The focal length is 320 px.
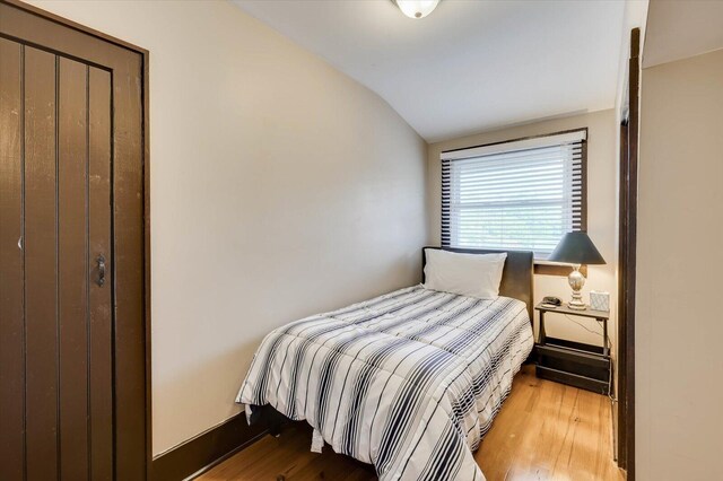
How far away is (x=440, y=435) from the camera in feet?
3.91

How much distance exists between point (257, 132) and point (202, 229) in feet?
2.15

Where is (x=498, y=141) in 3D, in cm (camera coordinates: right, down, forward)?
(134, -96, 315)

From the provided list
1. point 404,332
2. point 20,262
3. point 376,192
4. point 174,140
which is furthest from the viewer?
point 376,192

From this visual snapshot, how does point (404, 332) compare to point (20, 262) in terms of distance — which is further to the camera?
point (404, 332)

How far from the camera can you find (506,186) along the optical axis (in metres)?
3.13

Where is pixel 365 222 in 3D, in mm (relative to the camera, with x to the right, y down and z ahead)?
(33, -148, 2725)

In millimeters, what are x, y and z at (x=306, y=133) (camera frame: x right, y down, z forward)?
(-373, -727, 2201)

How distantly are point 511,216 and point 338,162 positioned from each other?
5.85 feet

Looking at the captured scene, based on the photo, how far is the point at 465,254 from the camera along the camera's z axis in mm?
3033

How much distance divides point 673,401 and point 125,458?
2.07m

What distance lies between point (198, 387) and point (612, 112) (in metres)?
3.51

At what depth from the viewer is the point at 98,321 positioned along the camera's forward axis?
132cm

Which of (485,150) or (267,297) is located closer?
(267,297)

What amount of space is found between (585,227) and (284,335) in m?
2.60

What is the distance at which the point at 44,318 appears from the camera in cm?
120

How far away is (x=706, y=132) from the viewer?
95cm

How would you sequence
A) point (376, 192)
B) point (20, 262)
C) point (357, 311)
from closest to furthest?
point (20, 262) → point (357, 311) → point (376, 192)

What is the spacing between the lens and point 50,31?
3.90 feet

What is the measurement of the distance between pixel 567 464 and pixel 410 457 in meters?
1.02

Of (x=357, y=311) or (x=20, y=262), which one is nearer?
(x=20, y=262)

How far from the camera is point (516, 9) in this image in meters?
1.77

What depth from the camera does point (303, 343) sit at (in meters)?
1.71
